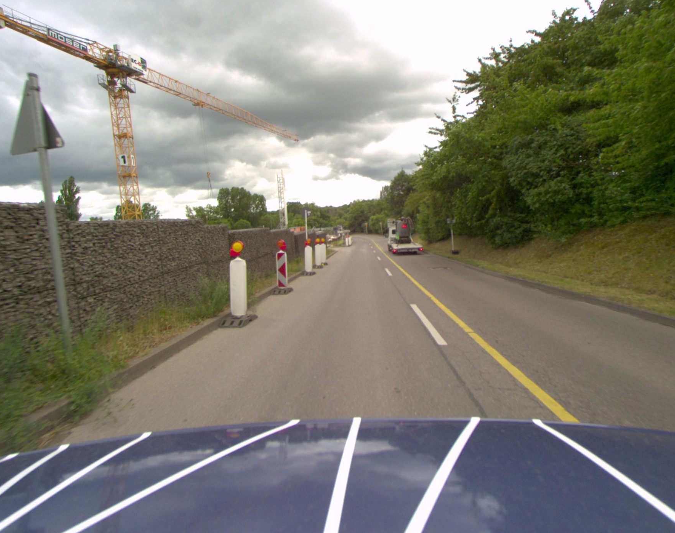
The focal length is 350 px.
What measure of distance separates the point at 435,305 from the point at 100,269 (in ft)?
21.4

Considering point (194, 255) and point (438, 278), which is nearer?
point (194, 255)

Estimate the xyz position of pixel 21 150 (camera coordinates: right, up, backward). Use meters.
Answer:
(-3.23, 1.21, -3.75)

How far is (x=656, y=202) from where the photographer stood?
9.02m

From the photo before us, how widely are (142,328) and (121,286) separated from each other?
0.75 metres

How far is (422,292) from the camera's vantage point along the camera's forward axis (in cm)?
1004

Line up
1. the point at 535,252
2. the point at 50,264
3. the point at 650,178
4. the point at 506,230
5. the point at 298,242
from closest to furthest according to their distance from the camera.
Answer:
the point at 50,264
the point at 650,178
the point at 535,252
the point at 506,230
the point at 298,242

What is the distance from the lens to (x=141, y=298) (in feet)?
20.2

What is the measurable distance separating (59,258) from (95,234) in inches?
36.8

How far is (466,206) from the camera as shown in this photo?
17.4 meters

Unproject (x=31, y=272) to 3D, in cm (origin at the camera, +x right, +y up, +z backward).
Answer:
(-346, -5, -424)

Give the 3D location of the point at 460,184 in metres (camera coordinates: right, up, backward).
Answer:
(6.67, 4.43, -18.18)

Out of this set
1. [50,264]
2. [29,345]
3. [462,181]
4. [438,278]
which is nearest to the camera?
[29,345]

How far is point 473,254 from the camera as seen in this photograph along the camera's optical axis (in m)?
20.1

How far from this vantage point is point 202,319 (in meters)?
6.72

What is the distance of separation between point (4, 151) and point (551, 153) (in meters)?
14.3

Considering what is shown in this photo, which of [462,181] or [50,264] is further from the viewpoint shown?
[462,181]

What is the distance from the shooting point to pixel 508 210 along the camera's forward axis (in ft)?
52.3

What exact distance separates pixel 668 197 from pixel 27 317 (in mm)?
13260

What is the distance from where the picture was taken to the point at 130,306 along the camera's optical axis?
590cm

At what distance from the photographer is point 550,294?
874 centimetres

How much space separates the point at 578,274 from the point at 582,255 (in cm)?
123

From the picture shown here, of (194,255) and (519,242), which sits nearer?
(194,255)
